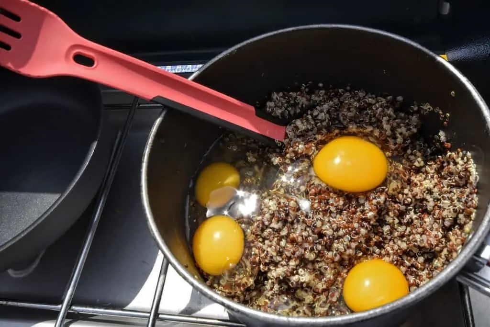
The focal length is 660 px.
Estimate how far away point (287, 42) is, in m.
0.36
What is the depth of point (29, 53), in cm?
34.3
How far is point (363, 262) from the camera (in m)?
0.35
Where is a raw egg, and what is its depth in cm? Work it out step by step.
Pixel: (351, 164)
Edges: (313, 161), (387, 168)
Apparent span = sqrt((387 - 313)^2 + (168 - 161)^2) = 74 px
Actual span ≈ 4.1 cm
Depth = focal length * actual span / apparent span = 660 * 4.1 / 74 = 36.6 cm
